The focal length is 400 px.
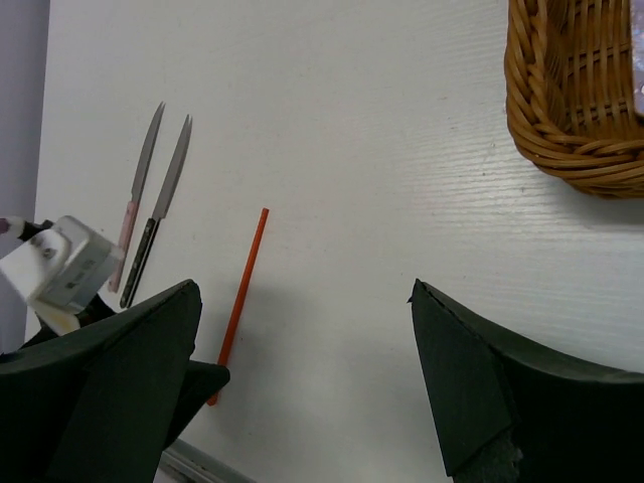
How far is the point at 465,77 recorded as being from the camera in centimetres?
24.3

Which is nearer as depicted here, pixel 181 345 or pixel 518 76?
pixel 181 345

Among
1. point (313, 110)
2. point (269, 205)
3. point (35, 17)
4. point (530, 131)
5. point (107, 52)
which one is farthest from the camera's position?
point (35, 17)

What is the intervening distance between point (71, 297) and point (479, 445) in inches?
8.13

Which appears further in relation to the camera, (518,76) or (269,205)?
(269,205)

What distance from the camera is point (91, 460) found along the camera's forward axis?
0.081 metres

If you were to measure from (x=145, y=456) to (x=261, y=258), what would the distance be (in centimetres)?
23.7

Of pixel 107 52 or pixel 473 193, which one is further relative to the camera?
pixel 107 52

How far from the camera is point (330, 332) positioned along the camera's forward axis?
0.291 m

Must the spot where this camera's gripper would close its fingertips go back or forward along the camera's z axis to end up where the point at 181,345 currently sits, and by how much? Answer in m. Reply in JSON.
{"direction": "back", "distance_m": 0.018}

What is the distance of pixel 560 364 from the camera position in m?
0.076

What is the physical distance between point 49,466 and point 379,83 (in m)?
0.276

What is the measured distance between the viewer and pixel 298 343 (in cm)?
30.8

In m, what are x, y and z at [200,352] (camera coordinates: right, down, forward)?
(-0.117, 0.101, 0.378)

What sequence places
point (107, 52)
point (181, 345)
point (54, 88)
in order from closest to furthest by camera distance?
point (181, 345) < point (107, 52) < point (54, 88)

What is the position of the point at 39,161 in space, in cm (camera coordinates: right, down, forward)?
(-48.3, -14.7, 66.5)

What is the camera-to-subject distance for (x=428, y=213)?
25.2 cm

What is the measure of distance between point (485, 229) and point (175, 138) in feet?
1.109

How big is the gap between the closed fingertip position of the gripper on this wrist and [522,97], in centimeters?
12.2

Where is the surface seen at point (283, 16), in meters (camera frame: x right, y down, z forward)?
(-0.034, -0.200, 0.339)

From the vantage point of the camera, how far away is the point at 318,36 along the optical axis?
1.033 feet

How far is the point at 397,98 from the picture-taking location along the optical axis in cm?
27.0

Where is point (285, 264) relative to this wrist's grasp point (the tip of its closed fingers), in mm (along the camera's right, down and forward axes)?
(-24, -3, 171)

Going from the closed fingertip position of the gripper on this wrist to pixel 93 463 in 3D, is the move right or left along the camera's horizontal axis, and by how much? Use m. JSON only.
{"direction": "left", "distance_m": 0.042}

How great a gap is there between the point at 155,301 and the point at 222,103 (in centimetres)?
30.8

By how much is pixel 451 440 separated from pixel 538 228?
5.85 inches

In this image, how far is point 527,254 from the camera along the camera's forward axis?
217 millimetres
